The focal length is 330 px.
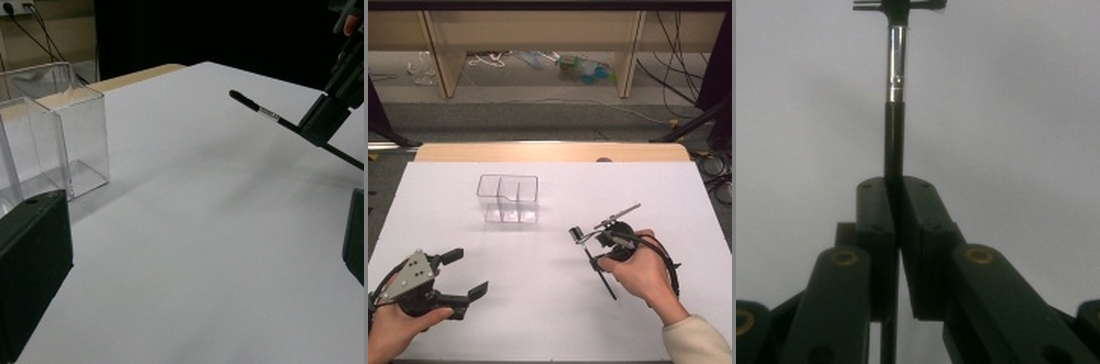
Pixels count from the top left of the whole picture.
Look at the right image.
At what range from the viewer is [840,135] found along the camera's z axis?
17.4 centimetres

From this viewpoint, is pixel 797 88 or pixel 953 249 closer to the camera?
pixel 953 249

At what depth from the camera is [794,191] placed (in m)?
0.170

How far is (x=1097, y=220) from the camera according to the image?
0.166 m

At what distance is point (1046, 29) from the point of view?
0.593 ft

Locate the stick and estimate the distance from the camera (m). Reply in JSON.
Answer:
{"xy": [894, 132], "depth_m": 0.088}

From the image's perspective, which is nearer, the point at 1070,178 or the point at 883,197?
the point at 883,197

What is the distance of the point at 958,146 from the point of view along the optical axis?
17.2cm

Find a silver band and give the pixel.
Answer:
(896, 68)

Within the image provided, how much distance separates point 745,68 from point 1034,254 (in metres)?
0.184

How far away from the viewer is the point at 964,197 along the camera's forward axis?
16.9 centimetres

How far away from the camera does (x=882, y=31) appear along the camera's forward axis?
0.598ft

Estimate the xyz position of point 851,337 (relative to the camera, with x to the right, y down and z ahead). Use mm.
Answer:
(-9, 21, 43)

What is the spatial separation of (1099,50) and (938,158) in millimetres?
95

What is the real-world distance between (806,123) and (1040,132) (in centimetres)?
12.0

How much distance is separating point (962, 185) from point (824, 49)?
10.8 centimetres

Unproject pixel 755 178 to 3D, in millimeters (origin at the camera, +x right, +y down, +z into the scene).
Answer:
(-90, -2, 171)

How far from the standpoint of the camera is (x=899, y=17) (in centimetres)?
9.1
